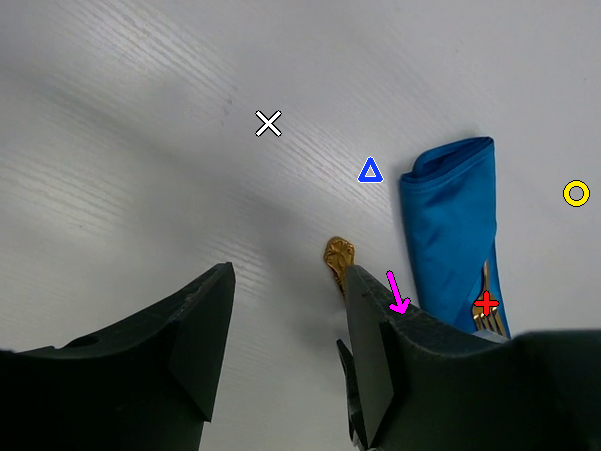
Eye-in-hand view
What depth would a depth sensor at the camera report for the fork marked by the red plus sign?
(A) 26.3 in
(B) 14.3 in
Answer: B
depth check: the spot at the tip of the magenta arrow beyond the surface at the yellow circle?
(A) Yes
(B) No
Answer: B
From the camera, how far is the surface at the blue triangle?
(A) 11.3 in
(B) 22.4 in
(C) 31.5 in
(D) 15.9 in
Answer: A
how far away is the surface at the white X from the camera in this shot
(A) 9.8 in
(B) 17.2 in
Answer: A
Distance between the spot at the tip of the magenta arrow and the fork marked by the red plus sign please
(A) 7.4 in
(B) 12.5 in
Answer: B
